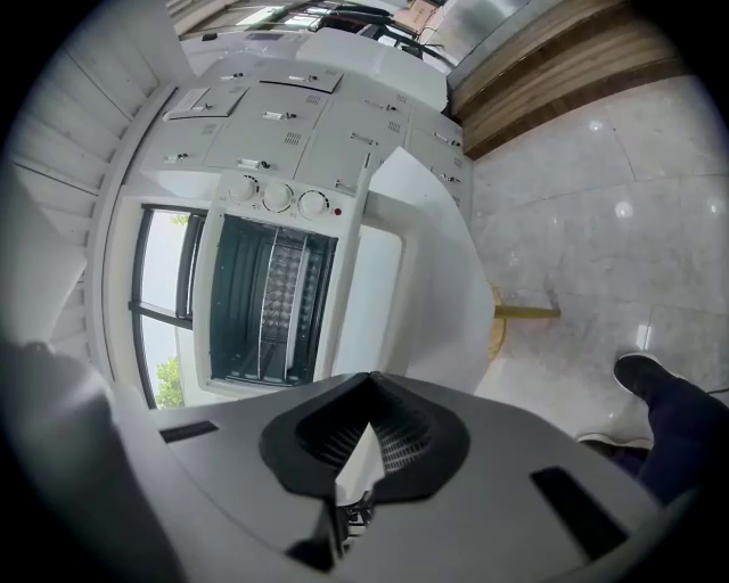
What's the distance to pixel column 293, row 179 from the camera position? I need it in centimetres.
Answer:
About 60.1 cm from the camera.
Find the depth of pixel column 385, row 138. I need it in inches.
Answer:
27.6 in or so.
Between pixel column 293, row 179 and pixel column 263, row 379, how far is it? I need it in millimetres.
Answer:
Around 713 mm, point to point.
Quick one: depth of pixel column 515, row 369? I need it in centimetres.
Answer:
I'd say 53.7 cm.
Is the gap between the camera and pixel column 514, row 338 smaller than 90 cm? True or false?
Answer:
True.
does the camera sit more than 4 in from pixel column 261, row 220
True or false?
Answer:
True.
